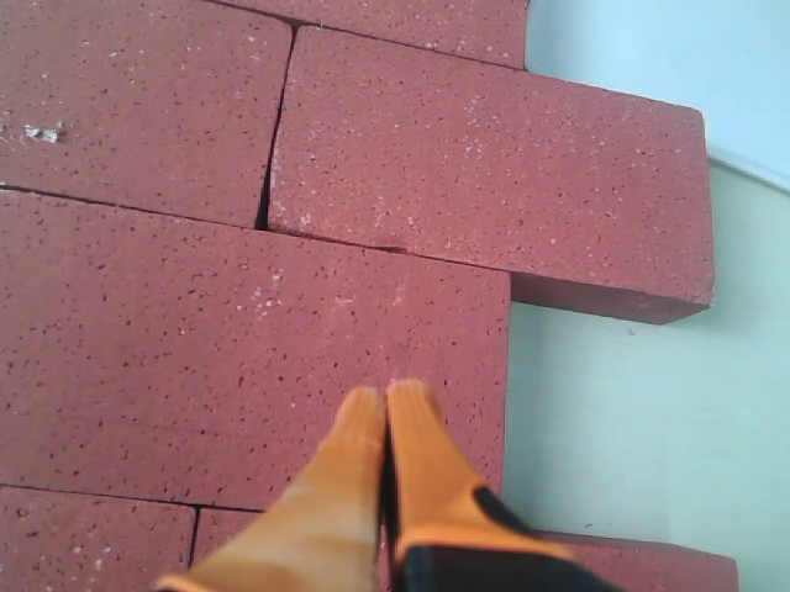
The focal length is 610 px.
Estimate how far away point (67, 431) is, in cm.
24.5
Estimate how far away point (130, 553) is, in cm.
23.5
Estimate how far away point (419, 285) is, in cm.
29.0
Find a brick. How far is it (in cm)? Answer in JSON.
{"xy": [248, 358], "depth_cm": 26.6}
